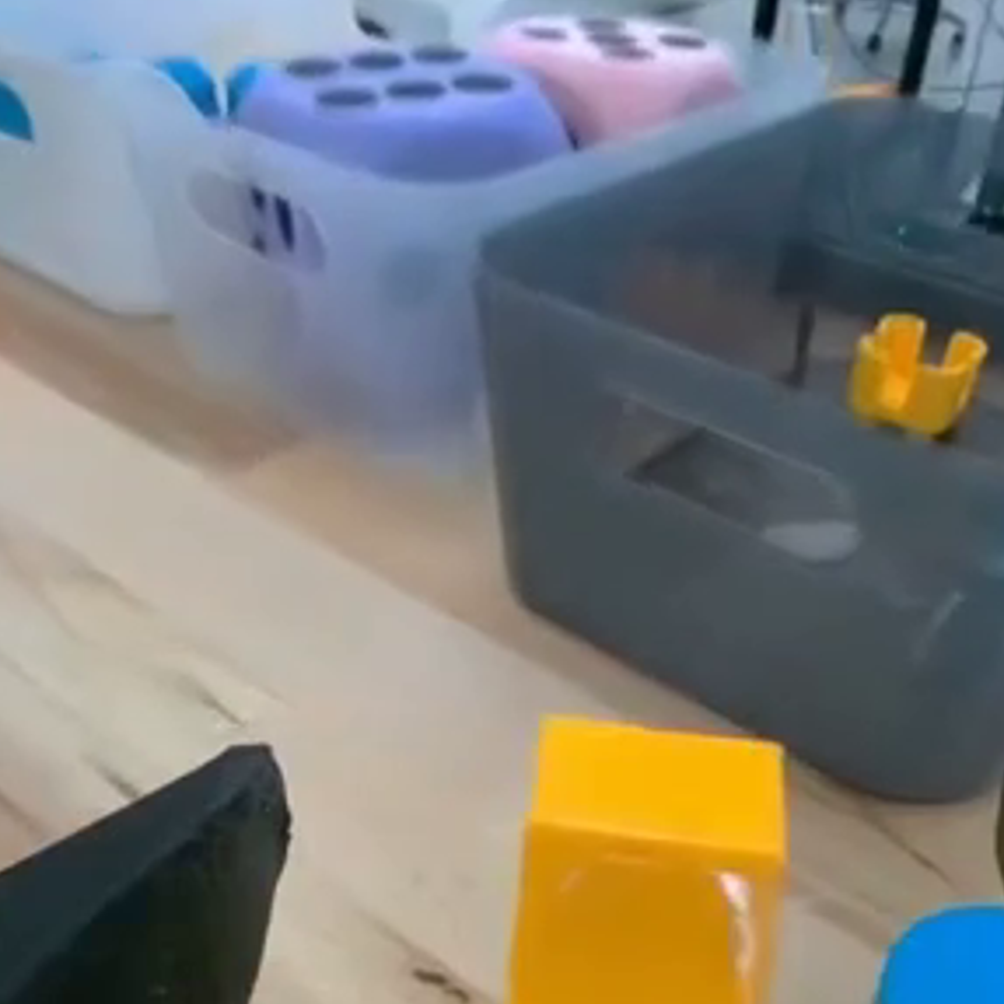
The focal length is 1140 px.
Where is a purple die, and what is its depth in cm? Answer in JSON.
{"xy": [418, 113], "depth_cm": 28.4}
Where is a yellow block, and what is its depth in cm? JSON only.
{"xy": [659, 806], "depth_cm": 14.0}
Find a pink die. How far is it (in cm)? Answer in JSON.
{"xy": [627, 75], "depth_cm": 33.7}
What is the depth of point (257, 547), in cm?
28.4
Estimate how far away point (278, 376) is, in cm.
32.7
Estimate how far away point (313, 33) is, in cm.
49.6
